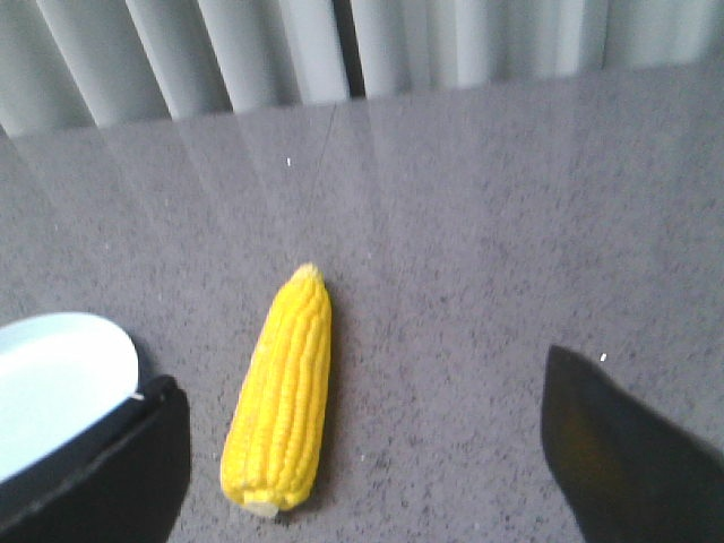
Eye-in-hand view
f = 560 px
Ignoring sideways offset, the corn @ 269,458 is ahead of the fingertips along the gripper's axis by 132mm.
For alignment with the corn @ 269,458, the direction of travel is left.
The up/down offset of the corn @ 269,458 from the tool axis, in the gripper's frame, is 124mm down.
